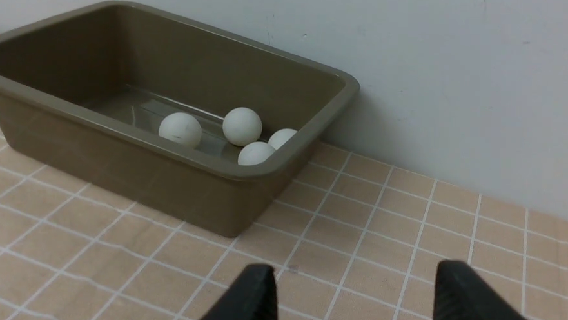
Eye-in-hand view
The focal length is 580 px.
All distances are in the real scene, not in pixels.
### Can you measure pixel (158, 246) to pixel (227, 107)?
213 mm

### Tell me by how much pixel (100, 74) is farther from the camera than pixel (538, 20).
163 mm

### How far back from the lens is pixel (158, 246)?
477 mm

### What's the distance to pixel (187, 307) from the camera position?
428 mm

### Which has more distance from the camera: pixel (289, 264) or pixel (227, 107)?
Pixel (227, 107)

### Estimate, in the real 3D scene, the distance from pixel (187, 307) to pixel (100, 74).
333 mm

